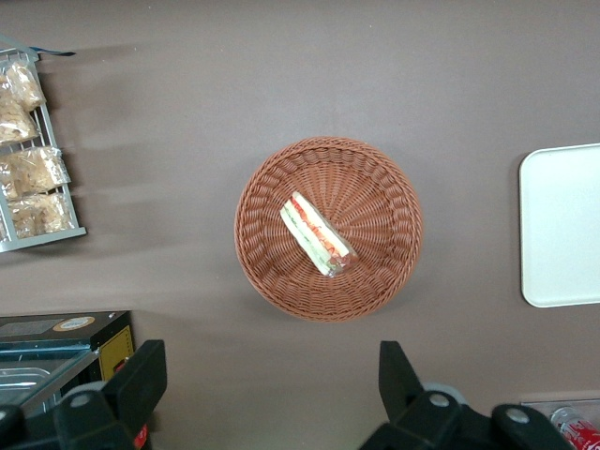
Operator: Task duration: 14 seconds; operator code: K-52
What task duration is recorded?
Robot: 14 seconds
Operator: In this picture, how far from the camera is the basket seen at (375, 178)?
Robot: 58.7 cm
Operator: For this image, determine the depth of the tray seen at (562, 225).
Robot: 60.3 cm
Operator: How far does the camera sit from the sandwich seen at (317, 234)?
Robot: 52.7 cm
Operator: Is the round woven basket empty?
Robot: No, the round woven basket is not empty.
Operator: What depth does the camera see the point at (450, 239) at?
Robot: 61.7 cm
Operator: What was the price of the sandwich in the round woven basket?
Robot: The photo cannot show this.
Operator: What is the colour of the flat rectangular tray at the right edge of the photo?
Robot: The flat rectangular tray is white.
